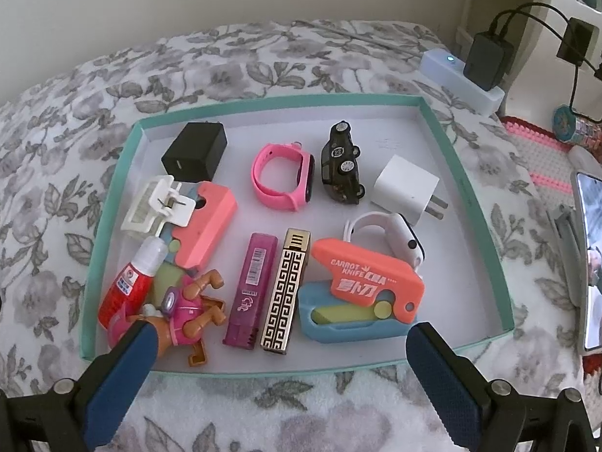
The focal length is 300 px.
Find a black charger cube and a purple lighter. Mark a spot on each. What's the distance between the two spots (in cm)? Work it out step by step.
Black charger cube: at (195, 149), depth ≈ 23.4 cm
Purple lighter: at (251, 287), depth ≈ 19.1 cm
Offset across the image ≈ 11.6 cm
Depth offset = 23.4 − 19.1 = 4.3 cm
Distance = √(offset across the image² + depth offset²) = √(11.6² + 4.3²) = 12.4 cm
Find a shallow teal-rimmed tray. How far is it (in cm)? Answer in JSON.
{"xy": [459, 165], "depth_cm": 21.1}
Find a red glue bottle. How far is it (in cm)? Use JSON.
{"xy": [130, 283], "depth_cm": 17.9}
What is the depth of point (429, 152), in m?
0.251
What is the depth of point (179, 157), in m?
0.230
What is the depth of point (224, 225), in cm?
21.8
